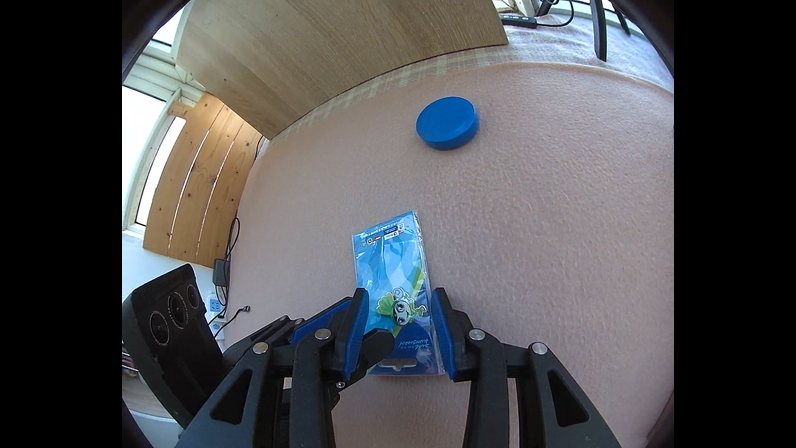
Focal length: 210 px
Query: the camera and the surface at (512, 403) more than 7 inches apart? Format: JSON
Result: {"value": false}
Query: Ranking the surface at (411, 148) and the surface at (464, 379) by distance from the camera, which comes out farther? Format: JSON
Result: {"value": "surface at (411, 148)"}
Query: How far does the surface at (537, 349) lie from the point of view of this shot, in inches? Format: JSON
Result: {"value_in": 2.4}
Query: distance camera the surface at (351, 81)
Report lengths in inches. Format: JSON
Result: {"value_in": 9.7}
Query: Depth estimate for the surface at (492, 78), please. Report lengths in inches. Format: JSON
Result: {"value_in": 5.4}
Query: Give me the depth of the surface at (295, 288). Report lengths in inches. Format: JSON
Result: {"value_in": 8.3}
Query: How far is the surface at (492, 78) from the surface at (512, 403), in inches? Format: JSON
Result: {"value_in": 9.8}
